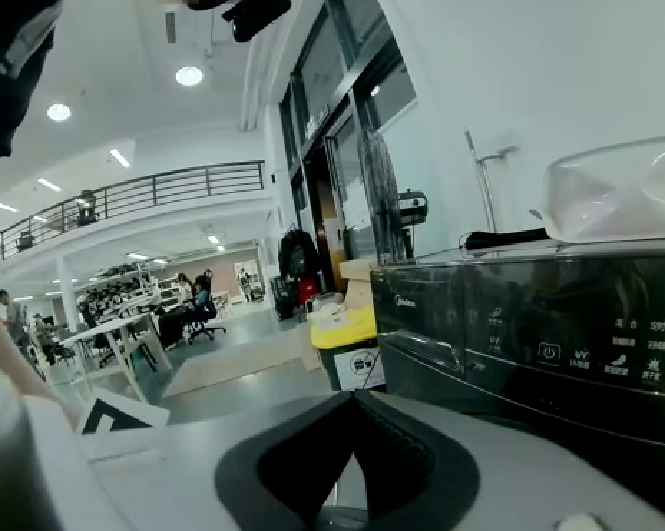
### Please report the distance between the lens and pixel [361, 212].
Close to 2.27 metres.

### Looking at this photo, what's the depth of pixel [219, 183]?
4.85 metres, roughly.

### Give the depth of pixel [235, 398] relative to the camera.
Close to 1.44 metres.

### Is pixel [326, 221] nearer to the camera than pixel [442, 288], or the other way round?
Pixel [442, 288] is nearer.

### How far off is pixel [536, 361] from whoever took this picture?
That's 0.12 metres.

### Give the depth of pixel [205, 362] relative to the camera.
Pixel [205, 362] sits about 2.29 metres away.

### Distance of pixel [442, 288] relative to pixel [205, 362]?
My estimate is 2.88 metres.

